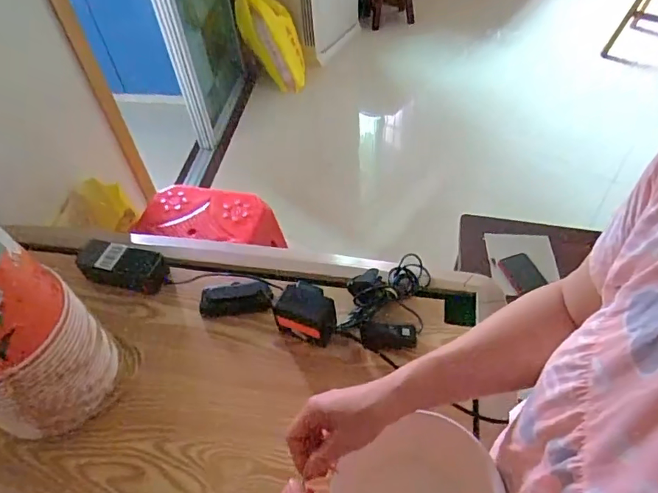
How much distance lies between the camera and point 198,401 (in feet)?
2.21

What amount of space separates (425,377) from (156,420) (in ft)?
1.28

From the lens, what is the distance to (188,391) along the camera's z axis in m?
0.68

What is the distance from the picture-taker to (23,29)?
1.15 metres

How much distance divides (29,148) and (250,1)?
1360mm

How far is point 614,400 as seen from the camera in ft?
0.97

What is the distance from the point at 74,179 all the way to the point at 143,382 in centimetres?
97.3

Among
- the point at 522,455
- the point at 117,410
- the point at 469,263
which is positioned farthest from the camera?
the point at 469,263

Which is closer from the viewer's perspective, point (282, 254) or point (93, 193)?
point (282, 254)

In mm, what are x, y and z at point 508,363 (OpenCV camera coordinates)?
(174, 113, 467)

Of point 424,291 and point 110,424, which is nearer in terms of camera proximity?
point 110,424

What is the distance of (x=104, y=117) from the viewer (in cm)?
135.9

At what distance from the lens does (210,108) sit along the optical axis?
2472mm

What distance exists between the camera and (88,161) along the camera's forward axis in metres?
1.41

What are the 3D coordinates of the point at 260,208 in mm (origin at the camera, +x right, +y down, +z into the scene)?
(-164, -91, 1179)

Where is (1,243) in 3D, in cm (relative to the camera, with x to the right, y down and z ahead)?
(-33.0, -0.3, 50.3)

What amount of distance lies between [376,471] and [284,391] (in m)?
0.18

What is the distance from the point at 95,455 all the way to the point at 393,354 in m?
0.41

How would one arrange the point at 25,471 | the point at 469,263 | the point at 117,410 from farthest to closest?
the point at 469,263
the point at 117,410
the point at 25,471

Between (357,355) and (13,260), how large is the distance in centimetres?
43.0

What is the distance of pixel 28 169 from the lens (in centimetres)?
136.5

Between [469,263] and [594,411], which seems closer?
[594,411]

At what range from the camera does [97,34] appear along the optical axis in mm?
2488
